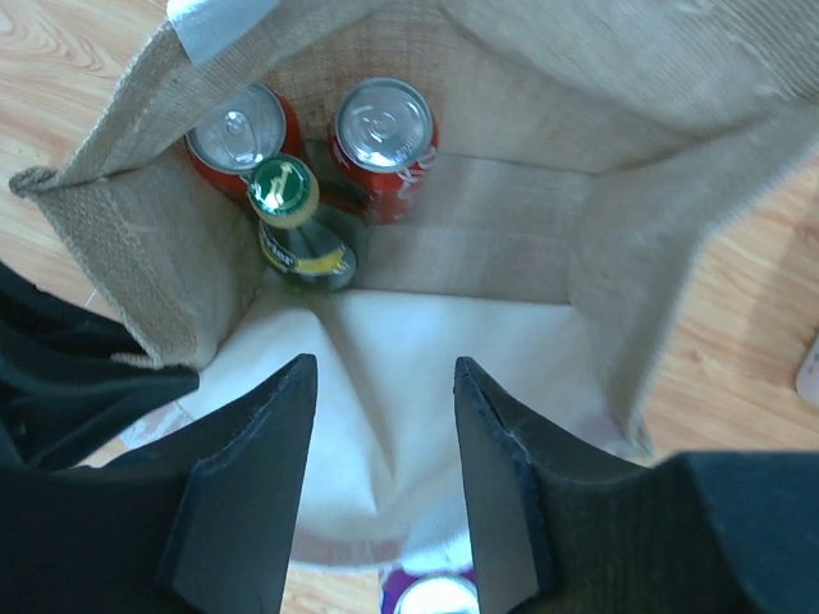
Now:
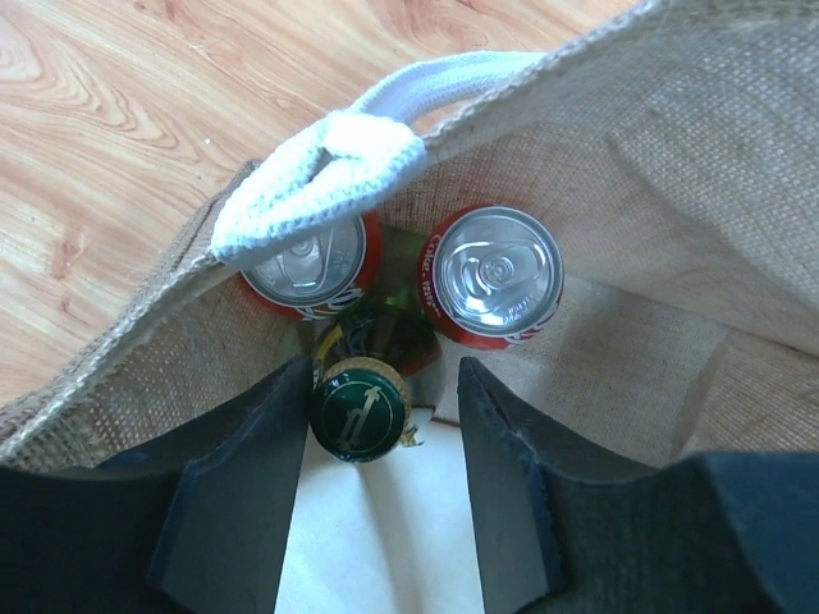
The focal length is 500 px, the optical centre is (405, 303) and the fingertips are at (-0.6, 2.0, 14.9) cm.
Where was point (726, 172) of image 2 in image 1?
[507, 3]
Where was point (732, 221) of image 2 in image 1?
[529, 45]
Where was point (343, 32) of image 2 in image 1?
out of view
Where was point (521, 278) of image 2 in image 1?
[401, 126]
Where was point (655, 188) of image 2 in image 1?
[482, 40]
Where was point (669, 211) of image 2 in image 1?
[502, 62]
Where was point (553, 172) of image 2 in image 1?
[417, 50]
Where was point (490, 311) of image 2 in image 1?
[384, 155]
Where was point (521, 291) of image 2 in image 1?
[403, 136]
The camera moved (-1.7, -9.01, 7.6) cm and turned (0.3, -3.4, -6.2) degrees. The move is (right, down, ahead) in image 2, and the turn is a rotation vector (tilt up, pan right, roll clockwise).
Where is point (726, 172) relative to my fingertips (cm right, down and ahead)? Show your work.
Match in image 1: (507, 3)
Lens distortion: small
Corrected for the turn = (507, 3) rotated by (-0.3, 3.4, 6.2) degrees = (570, 16)
Disparity in x = 570 − 726 = -156 px
Pixels from centre = 570 − 405 = 165 px
Depth = (focal length × move right − pixels from centre × move ahead) / disparity = (500 × (-1.7) − 165 × 7.6) / (-156) = (-850 − 1254) / (-156) = -2104 / (-156) = 13.5 cm
Right of the camera = (x − centre x) × depth / focal length = (726 − 405) × 13.5 / 500 = 8.7 cm
Down from the camera = (y − centre y) × depth / focal length = (172 − 303) × 13.5 / 500 = -3.5 cm
From the fingertips = (right, down, depth) − fingertips = (8.7, -3.5, 13.5) − (-0.6, 2.0, 14.9) = (9.3, -5.5, -1.4) cm
Between the fingers? no
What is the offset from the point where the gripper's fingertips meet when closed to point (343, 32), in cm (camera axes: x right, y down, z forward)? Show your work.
Match in image 1: out of view, so can't triangulate
Depth ≈ 32.7 cm
Right of the camera ≈ -4.1 cm
Down from the camera ≈ -17.9 cm
From the fingertips = (right, down, depth) − fingertips = (-4.1, -17.9, 32.7) − (-0.6, 2.0, 14.9) = (-3.5, -19.9, 17.8) cm
Between the fingers? no
